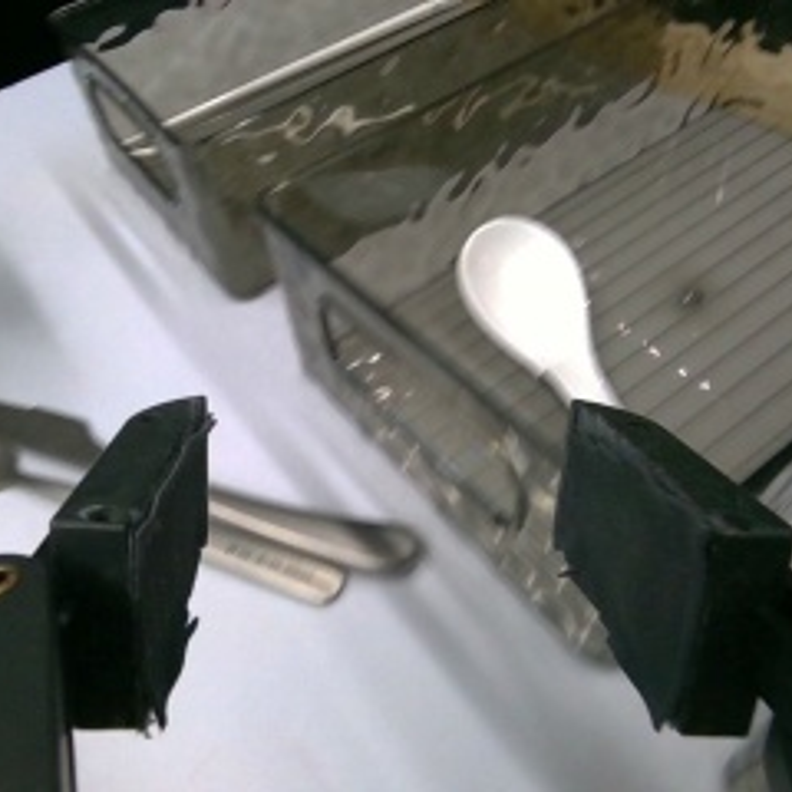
How far should the jaws open to grab the white spoon at (519, 272)?
A) 6.3 cm
B) 2.3 cm
C) 3.8 cm
=> C
Out of the white spoon at (519, 272) and the knife at (364, 546), which one is the farther away?
A) the knife
B) the white spoon
=> B
Tell me how far it is between the white spoon at (519, 272) and the knife at (364, 546).
A) 32.6 cm
B) 19.6 cm
C) 54.3 cm
D) 11.8 cm
=> D
